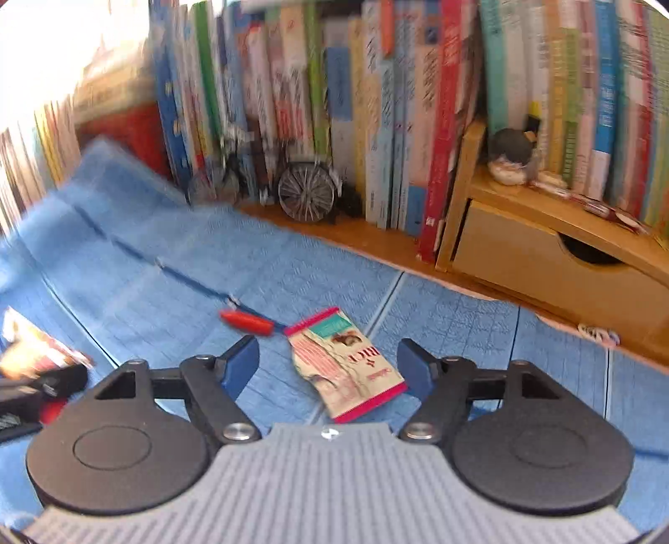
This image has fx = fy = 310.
distance from camera to the rice-snack wrapper seen at [347, 364] in mm? No need to be exact.
208
distance from camera to the wooden drawer box seen at [540, 268] in mm? No need to be exact.
216
distance from camera to the cloth seen at [146, 289] in mm? No need to be exact.
261
